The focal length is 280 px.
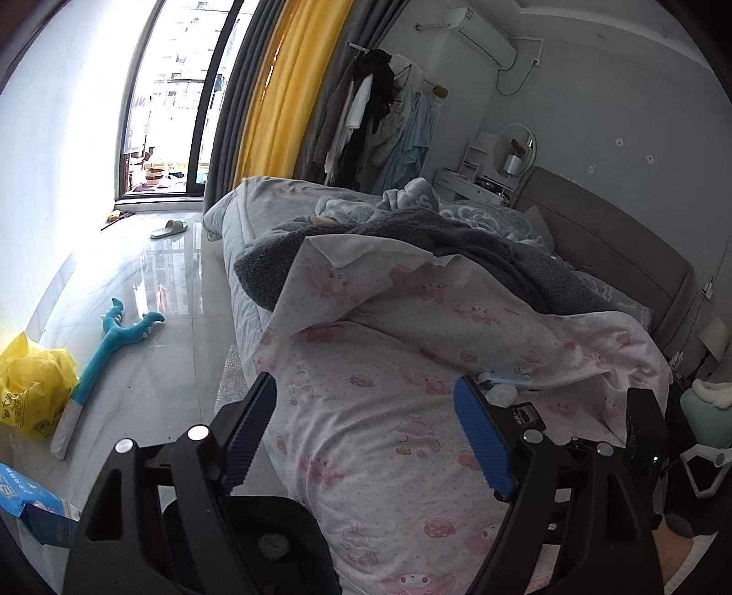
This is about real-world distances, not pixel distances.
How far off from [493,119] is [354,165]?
163.0 centimetres

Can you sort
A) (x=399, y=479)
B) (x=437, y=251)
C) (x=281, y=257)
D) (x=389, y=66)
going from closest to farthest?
(x=399, y=479), (x=281, y=257), (x=437, y=251), (x=389, y=66)

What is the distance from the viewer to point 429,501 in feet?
0.696

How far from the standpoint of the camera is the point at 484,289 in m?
0.436

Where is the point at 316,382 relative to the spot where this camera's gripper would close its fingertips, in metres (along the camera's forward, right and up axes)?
(0.194, -0.057, -0.059)

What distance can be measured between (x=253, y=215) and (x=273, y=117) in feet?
3.875

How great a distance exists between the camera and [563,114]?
150.7 cm

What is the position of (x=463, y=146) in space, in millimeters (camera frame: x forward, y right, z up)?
(2325, 971, 1542)

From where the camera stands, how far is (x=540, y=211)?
1.741 metres

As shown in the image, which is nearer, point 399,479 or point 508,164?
point 399,479

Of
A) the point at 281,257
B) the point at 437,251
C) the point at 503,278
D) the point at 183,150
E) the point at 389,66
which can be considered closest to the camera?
the point at 281,257

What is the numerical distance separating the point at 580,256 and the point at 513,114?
1.519m

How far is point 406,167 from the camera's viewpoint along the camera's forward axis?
75.45 inches

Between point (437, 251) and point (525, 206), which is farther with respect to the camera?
point (525, 206)

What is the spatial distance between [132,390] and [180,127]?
8.198 feet

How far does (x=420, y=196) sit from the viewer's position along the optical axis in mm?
750

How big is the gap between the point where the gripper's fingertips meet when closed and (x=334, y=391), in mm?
198

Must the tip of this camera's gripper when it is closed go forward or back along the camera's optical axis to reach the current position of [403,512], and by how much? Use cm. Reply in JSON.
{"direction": "forward", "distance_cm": 7.6}

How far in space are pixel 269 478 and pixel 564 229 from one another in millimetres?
2176

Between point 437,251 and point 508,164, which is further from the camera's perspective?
point 508,164

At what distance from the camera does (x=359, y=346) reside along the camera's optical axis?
38.3 centimetres

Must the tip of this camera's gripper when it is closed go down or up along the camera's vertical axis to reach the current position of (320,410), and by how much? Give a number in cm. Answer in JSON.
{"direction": "down", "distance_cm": 8.6}

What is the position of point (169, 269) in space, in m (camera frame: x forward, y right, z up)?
(1.067, -0.892, 0.157)

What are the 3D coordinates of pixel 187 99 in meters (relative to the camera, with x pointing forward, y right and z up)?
(1.595, -1.544, 1.790)

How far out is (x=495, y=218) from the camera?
0.962 metres

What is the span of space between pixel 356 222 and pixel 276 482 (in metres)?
0.607

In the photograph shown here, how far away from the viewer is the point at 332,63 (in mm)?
1347
